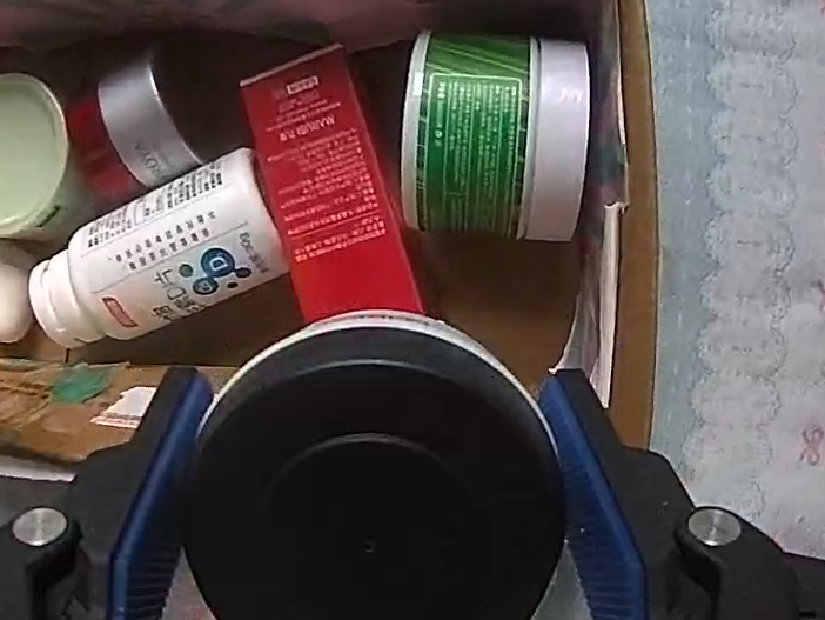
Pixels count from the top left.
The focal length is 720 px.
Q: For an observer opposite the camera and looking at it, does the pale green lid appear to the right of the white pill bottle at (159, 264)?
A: yes
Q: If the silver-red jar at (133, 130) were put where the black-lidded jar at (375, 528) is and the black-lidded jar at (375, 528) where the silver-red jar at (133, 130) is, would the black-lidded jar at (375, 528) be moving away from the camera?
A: yes
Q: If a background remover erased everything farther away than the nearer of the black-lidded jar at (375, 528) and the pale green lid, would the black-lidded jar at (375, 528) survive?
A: yes
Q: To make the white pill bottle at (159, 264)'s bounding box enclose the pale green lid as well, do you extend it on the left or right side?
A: left
